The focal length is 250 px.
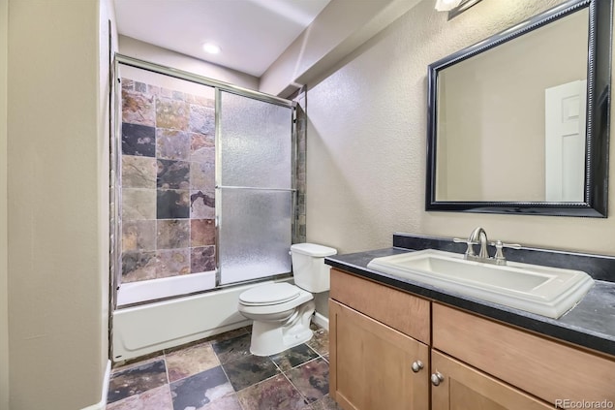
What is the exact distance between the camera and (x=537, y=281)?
0.93m

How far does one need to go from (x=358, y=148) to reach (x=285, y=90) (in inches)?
48.1

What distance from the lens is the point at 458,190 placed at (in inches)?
52.6

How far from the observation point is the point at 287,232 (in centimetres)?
254

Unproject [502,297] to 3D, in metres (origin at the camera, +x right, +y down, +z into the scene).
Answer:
(0.55, 0.26, 0.70)

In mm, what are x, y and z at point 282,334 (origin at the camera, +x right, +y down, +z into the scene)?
(-189, 973, 1878)

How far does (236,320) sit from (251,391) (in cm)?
78

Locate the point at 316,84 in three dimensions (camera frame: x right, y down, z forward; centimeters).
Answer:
(8, -111, 231)

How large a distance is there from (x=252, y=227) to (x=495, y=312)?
1.95 metres

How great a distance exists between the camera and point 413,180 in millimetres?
1521

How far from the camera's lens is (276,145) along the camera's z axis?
8.16 ft

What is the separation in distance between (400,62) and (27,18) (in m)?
1.89

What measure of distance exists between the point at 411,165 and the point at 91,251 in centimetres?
178

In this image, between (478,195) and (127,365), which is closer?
(478,195)

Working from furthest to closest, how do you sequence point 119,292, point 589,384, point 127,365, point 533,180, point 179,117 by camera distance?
1. point 179,117
2. point 119,292
3. point 127,365
4. point 533,180
5. point 589,384

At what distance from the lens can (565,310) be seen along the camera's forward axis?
646 mm

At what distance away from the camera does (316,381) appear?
4.99 feet

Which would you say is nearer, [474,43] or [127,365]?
[474,43]

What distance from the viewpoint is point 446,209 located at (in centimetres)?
136

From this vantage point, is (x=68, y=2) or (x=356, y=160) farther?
(x=356, y=160)

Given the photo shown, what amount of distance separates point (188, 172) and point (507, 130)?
2.70 metres

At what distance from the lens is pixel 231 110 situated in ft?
7.39

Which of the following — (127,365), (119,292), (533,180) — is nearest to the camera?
(533,180)
